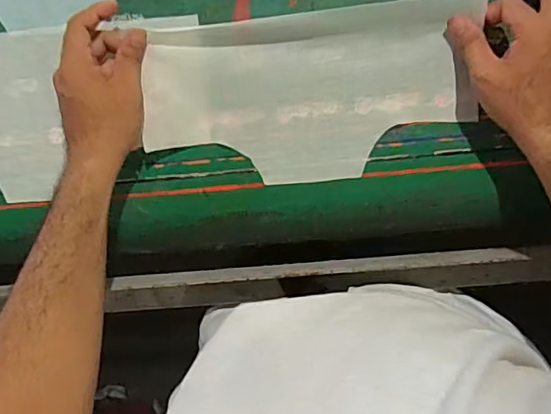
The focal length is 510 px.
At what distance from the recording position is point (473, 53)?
45.9 cm

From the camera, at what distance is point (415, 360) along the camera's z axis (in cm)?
33.6

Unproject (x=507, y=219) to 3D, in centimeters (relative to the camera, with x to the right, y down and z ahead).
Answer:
(22.5, 1.2, 50.6)

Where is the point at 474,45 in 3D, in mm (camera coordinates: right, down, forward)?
(177, -145, 463)

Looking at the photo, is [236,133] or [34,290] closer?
[34,290]

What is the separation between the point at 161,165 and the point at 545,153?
13.48 inches

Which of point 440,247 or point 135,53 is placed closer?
point 135,53

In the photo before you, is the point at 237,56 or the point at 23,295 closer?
the point at 23,295

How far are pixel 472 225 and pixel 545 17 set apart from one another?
197mm

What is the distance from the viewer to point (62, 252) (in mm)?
406

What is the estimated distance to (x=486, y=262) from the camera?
48.6 cm

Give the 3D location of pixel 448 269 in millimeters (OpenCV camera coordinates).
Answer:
(162, 59, 487)

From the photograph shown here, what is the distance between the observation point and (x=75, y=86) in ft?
1.40

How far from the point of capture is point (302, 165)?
511 millimetres

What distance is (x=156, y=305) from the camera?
535 millimetres

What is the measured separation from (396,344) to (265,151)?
9.17 inches

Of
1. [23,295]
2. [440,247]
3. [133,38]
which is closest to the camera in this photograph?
[23,295]

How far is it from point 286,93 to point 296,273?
0.17m

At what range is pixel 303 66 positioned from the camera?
0.49m

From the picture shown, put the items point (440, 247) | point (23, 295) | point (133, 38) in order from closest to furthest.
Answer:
point (23, 295) < point (133, 38) < point (440, 247)

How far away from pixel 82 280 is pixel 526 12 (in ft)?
1.41

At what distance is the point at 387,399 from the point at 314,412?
0.04m

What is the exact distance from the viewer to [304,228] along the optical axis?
52.1 centimetres
